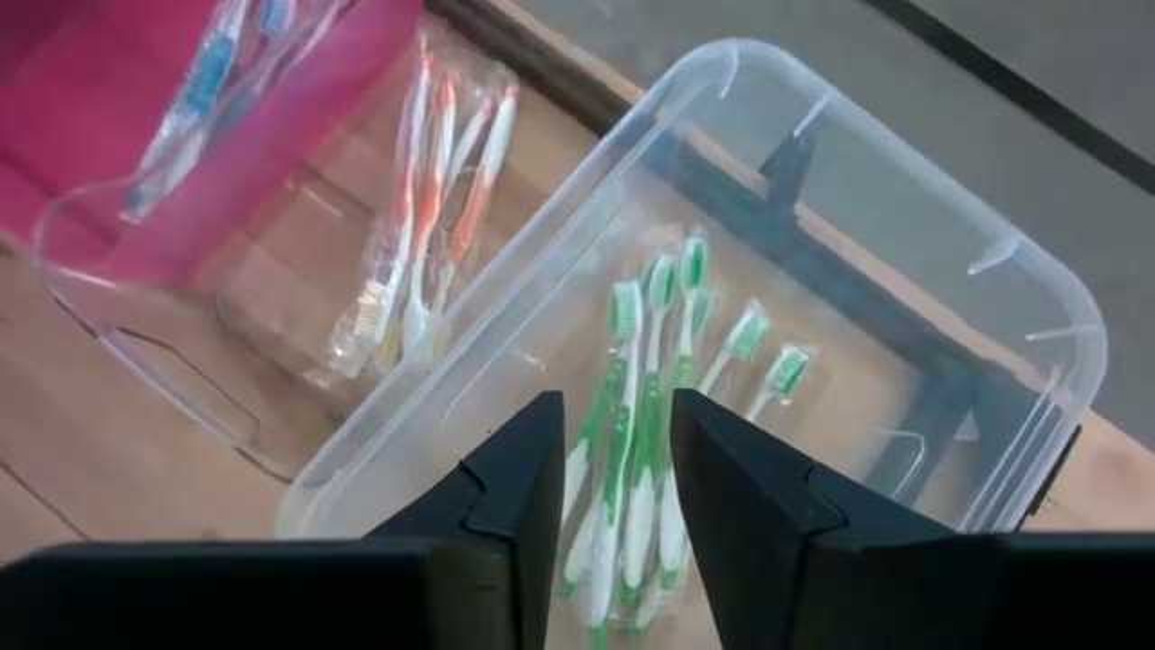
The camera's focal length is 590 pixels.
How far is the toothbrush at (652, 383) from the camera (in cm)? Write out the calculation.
True size ≈ 18.4 cm
Edges: (637, 599), (662, 253)
Apparent size = √((662 - 637)² + (599 - 253)²) = 347 px
Distance = focal length × true size / apparent size = 590 × 18.4 / 347 = 31.3 cm
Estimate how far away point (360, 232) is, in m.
0.347
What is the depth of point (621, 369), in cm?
33.0
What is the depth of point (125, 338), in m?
0.328
